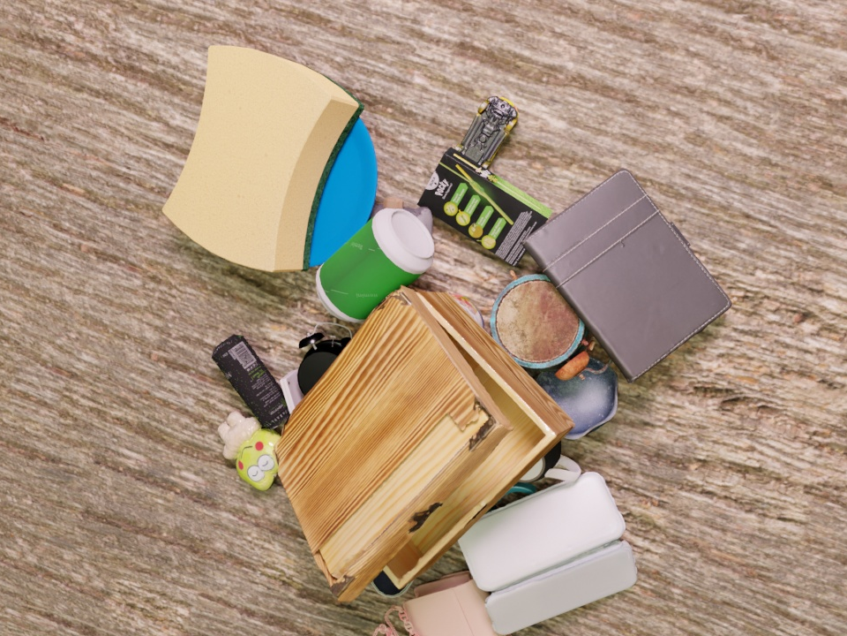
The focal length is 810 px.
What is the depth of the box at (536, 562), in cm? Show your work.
Opposite edges: (475, 584), (624, 521)
Actual size ~ 20.9 cm
Size in the image = sqrt((624 - 475)**2 + (584 - 521)**2) = 162 px
Distance from the camera = focal length * actual size / size in the image = 810 * 20.9 / 162 = 104.5 cm
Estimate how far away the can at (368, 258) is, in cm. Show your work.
Opposite edges: (327, 310), (422, 222)
Actual size ~ 15.4 cm
Size in the image = sqrt((422 - 327)**2 + (310 - 222)**2) = 129 px
Distance from the camera = focal length * actual size / size in the image = 810 * 15.4 / 129 = 96.7 cm
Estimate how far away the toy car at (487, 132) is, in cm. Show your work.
Opposite edges: (507, 99), (469, 159)
Actual size ~ 8.7 cm
Size in the image = sqrt((507 - 469)**2 + (159 - 99)**2) = 71 px
Distance from the camera = focal length * actual size / size in the image = 810 * 8.7 / 71 = 99.3 cm
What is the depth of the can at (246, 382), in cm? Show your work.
Opposite edges: (223, 341), (284, 424)
Actual size ~ 14.2 cm
Size in the image = sqrt((284 - 223)**2 + (424 - 341)**2) = 103 px
Distance from the camera = focal length * actual size / size in the image = 810 * 14.2 / 103 = 111.7 cm
